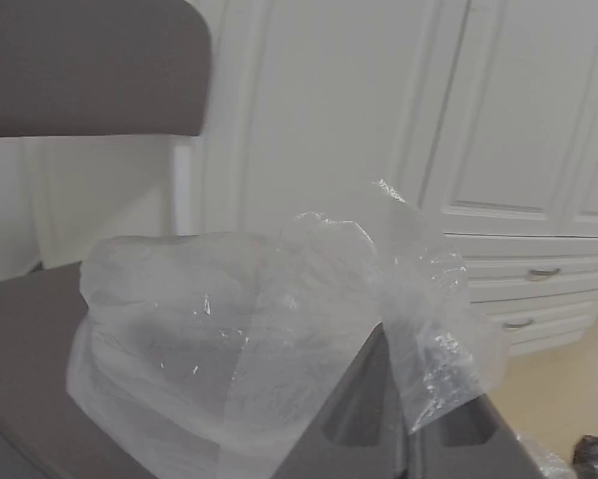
Operator: Where along the depth axis is the spot at column 202, row 59, counting from the camera? Report lengths in cm. Digits only.
Robot: 42.1
Operator: Where along the depth axis is the spot at column 394, row 17, counting from the camera? Report lengths in cm. Digits only.
Robot: 40.7
Operator: Where along the depth axis is the spot at column 560, row 408, counting from the camera? Report lengths in cm. Digits only.
Robot: 64.5
Operator: Where along the depth axis is the spot at column 416, row 31, counting from the camera? Report lengths in cm. Digits only.
Robot: 41.4
